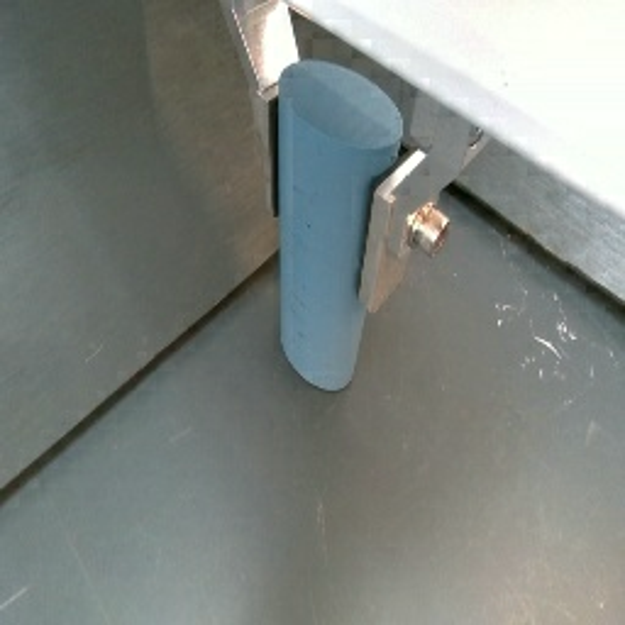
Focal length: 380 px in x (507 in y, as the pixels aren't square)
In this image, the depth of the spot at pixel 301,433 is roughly 6.8 inches.
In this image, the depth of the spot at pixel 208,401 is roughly 7.0 inches.
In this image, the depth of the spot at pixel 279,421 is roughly 6.9 inches.
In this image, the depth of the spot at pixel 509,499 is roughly 6.4 inches.
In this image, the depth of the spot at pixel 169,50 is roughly 7.0 inches.
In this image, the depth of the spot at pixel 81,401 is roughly 6.4 inches.
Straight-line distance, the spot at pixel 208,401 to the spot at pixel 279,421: 1.3 inches.
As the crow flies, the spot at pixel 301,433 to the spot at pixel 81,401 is 3.7 inches.
